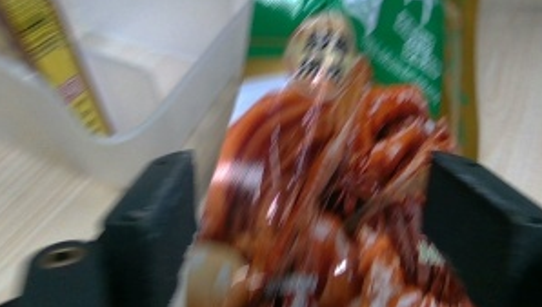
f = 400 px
[INFO] camera range to the red pouch seen at x=328, y=209: 14.5 centimeters
[INFO] estimated depth of the point at x=140, y=260: 7.0 centimeters
[INFO] the point at x=155, y=49 distance to camera: 28.7 centimeters
[INFO] the point at x=517, y=128 camera distance: 24.5 centimeters
[INFO] true distance the red pouch seen at x=328, y=209 to the point at x=235, y=53: 14.8 centimeters
[INFO] Distance (the point at x=517, y=128, the point at x=140, y=260): 25.3 centimeters
[INFO] distance from camera to the point at x=235, y=53: 25.7 centimeters
